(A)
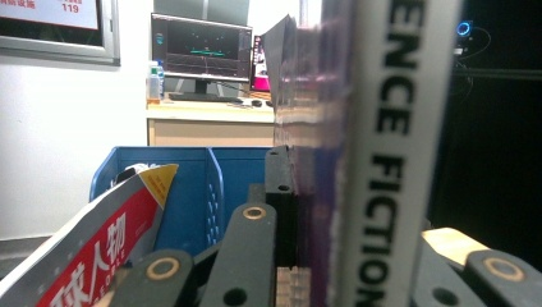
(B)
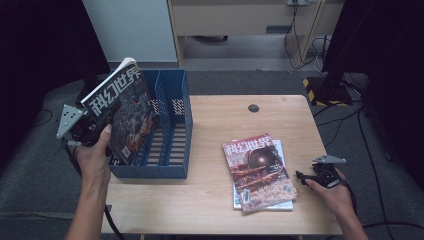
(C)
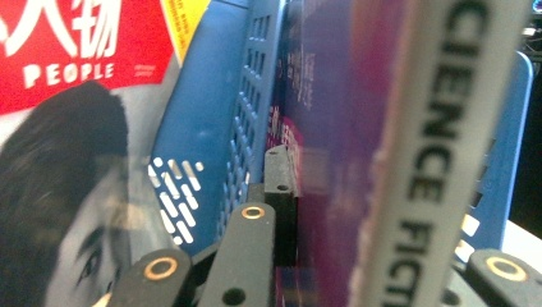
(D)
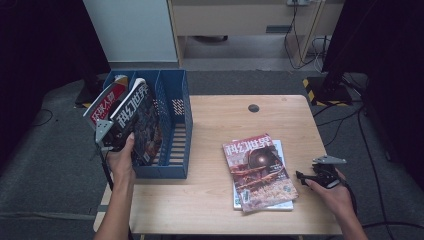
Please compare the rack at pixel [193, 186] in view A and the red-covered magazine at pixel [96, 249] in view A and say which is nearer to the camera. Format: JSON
{"answer": "red-covered magazine"}
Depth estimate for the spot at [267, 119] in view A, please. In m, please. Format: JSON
{"answer_m": 1.52}
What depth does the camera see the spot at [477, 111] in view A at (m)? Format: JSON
{"answer_m": 1.41}
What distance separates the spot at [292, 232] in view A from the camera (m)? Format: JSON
{"answer_m": 0.09}
